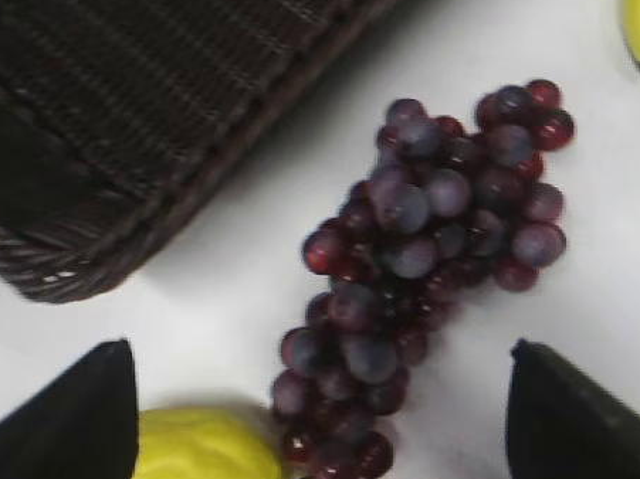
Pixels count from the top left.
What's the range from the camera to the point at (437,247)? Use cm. roughly 25.8 cm
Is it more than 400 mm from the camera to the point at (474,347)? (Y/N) N
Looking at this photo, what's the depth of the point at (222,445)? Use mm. roughly 248 mm
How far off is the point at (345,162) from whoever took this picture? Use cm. roughly 31.1 cm
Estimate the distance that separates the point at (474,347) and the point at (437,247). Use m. roughly 0.068 m
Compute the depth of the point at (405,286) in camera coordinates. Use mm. roughly 267 mm
